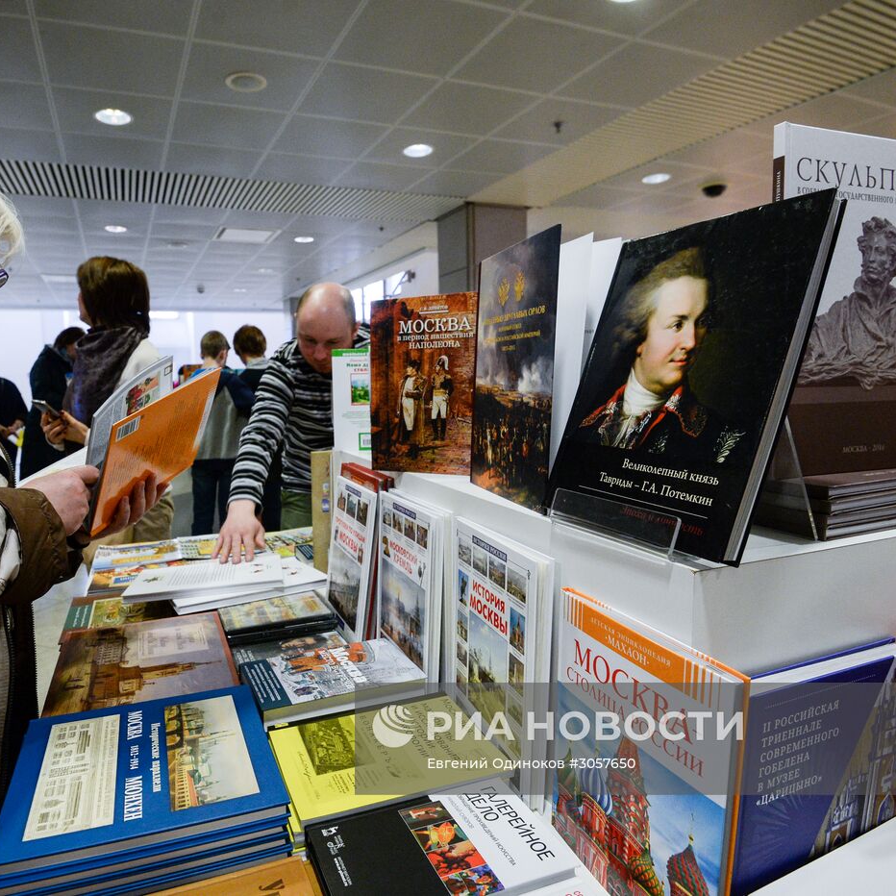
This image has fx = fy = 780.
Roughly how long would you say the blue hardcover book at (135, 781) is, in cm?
roughly 26.2 cm
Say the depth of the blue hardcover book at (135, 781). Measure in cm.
roughly 73.7 cm
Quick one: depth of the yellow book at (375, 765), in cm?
roughly 77.7 cm
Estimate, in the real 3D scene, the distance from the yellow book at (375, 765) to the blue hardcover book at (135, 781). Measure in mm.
roughly 231 mm
